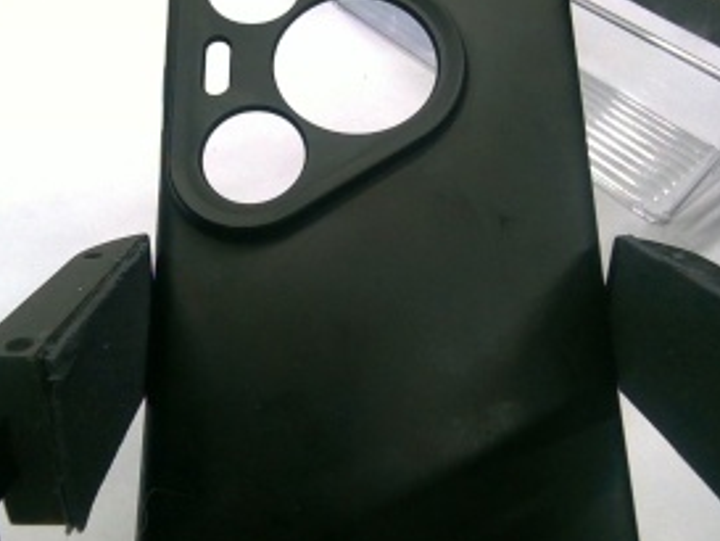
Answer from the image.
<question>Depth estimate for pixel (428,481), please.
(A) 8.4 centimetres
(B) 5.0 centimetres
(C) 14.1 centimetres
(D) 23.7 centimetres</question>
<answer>A</answer>
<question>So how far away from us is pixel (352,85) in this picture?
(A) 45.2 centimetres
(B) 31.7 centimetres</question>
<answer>B</answer>
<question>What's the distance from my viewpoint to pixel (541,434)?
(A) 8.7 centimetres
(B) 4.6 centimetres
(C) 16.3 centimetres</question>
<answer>A</answer>
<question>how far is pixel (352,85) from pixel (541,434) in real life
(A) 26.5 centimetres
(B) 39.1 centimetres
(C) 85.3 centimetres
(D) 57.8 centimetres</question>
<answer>A</answer>
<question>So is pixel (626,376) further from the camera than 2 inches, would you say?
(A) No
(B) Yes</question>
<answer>B</answer>
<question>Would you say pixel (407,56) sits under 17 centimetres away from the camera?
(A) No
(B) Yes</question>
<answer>A</answer>
